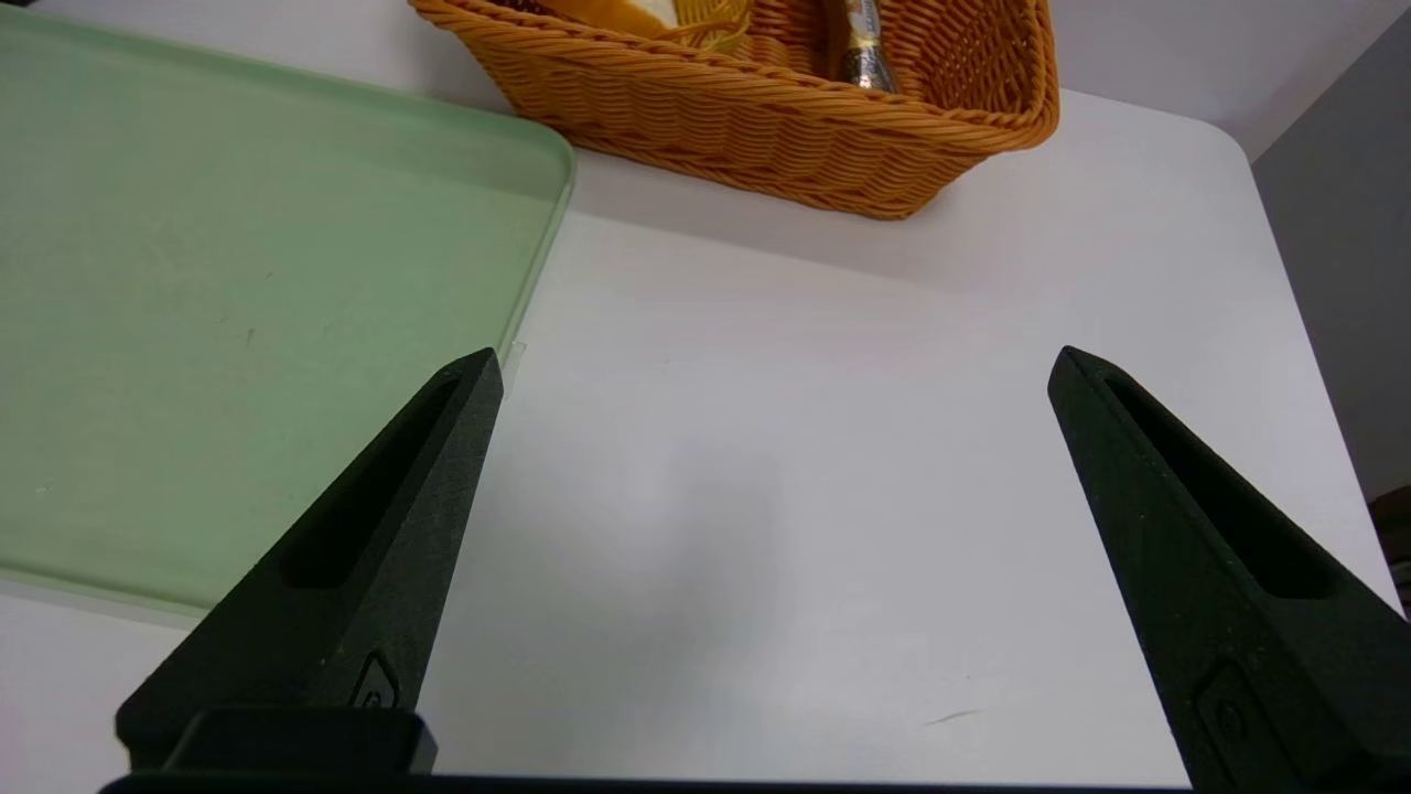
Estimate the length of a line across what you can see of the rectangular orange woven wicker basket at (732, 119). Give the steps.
Actual size ≈ 25.9 cm
Edges: (515, 109), (1057, 109)
Apparent size = 1057 - 515 = 542 px
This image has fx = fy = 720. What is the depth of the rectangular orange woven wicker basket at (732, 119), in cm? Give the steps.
Distance from the camera = focal length * actual size / apparent size = 720 * 25.9 / 542 = 34.4 cm
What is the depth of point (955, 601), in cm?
28.3
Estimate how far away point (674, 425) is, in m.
0.306
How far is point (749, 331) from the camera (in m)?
0.338
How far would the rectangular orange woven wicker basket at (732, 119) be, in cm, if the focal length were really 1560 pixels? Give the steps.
Distance from the camera = focal length * actual size / apparent size = 1560 * 25.9 / 542 = 74.5 cm
